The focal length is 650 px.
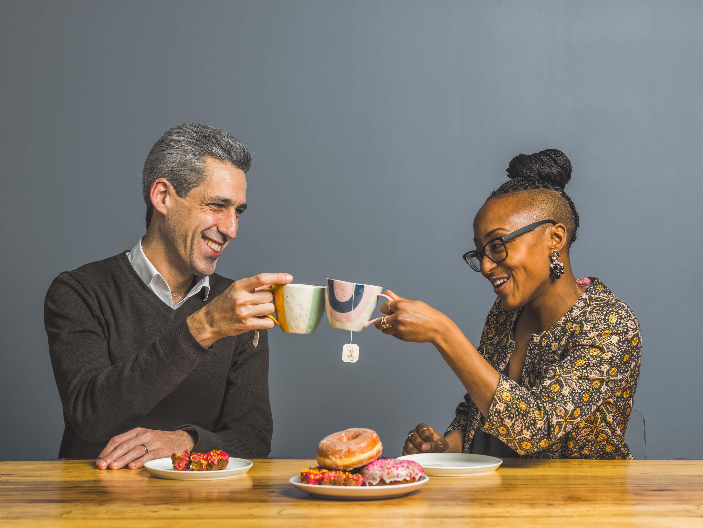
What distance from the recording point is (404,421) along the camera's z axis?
291 centimetres

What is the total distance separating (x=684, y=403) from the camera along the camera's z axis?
289 centimetres

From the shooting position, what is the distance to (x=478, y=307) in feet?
9.73

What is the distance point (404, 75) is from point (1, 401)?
2325mm

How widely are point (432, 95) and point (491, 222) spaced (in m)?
1.44

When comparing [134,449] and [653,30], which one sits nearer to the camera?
[134,449]

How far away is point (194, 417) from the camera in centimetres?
196

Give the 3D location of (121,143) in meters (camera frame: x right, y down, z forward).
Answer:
(-1.05, -0.55, 2.96)

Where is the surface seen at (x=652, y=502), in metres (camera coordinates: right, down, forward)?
(0.51, 0.40, 1.10)

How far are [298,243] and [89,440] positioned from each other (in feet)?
4.89

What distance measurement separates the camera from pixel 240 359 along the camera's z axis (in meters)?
2.08

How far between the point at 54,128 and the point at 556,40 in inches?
92.7

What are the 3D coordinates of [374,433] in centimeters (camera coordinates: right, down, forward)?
(4, 30, 113)

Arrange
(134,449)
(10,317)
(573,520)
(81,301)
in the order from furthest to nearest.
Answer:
1. (10,317)
2. (81,301)
3. (134,449)
4. (573,520)

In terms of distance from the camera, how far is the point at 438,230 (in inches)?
118

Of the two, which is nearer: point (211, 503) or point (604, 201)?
point (211, 503)

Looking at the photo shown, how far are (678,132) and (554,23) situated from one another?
76cm

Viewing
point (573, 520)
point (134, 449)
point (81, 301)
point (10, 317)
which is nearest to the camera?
point (573, 520)

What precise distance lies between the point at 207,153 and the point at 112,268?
0.46 metres

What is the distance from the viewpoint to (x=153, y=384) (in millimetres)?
1499

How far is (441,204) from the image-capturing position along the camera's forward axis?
301cm

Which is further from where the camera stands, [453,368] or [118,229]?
[118,229]

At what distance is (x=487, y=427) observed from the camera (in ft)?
4.73
